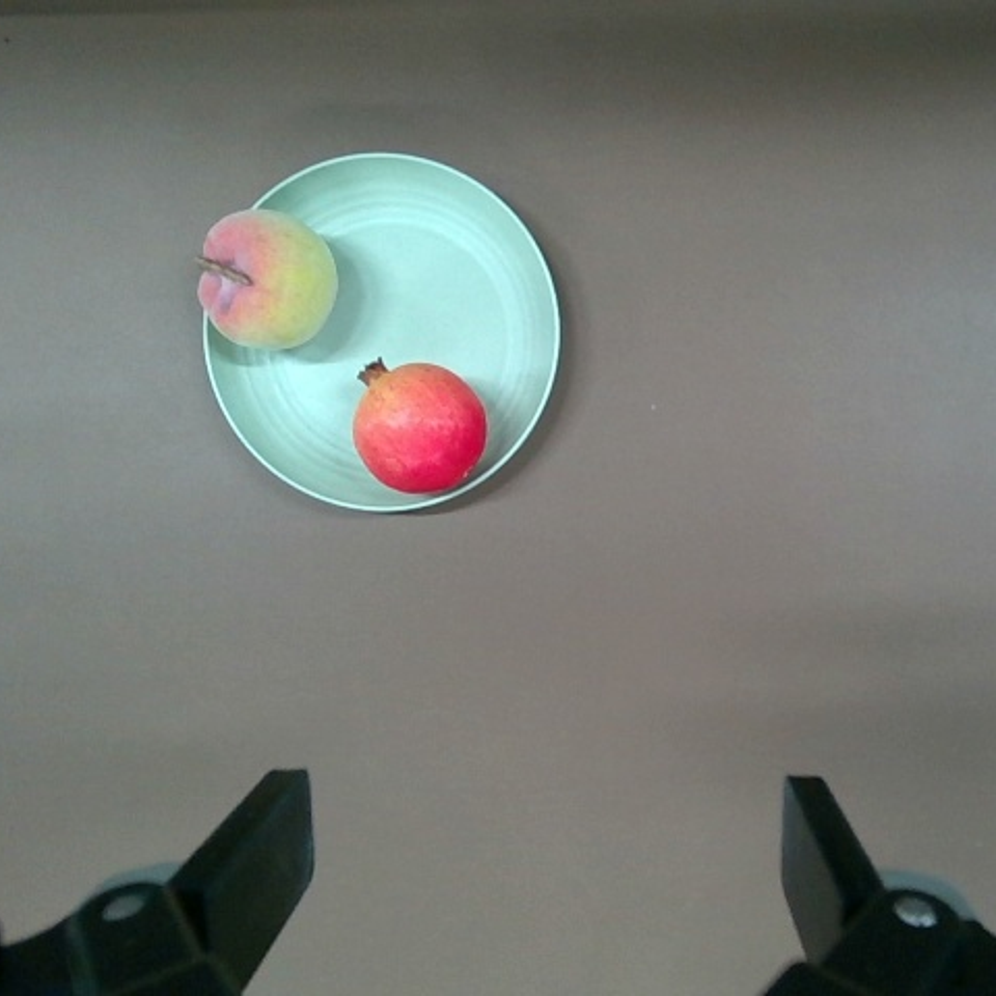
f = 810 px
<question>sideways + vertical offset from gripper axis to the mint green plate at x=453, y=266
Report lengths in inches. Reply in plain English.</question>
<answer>The sideways and vertical offset from the gripper's axis to the mint green plate at x=453, y=266 is 3.4 inches to the left and 6.8 inches up.</answer>
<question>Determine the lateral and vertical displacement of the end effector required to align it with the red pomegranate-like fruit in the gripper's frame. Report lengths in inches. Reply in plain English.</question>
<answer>3.7 inches to the left and 2.6 inches up in the gripper's own frame.</answer>
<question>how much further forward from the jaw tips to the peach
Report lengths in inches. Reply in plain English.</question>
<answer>The peach: 12.6 inches.</answer>
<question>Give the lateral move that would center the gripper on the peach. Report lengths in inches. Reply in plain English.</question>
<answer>Probably 7.2 inches to the left.</answer>
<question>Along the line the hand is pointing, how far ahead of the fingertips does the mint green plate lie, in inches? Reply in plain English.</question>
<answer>About 15.4 inches.</answer>
